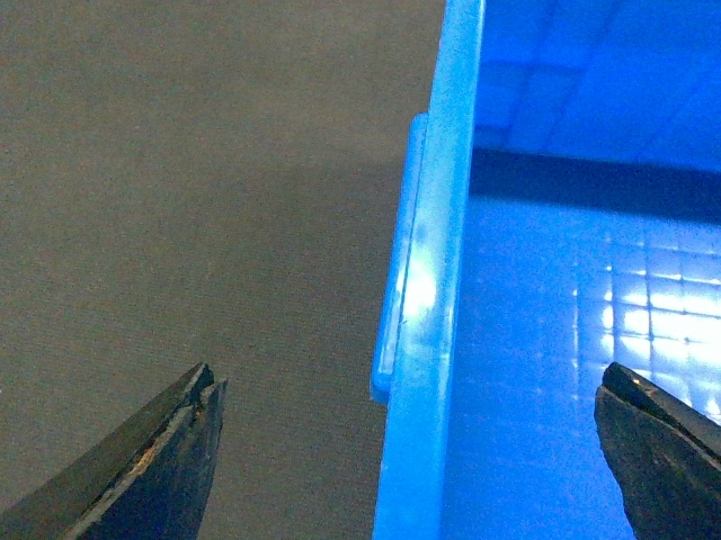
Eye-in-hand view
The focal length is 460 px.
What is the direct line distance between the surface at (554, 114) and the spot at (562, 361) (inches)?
about 6.1 inches
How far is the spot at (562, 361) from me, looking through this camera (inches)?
about 10.9 inches
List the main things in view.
blue plastic bin, two dark gripper fingers, grayish-brown surface
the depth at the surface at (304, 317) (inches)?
about 11.8 inches
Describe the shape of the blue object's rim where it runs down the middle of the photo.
long and straight
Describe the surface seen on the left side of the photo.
plain, flat, dark grayish-brown surface
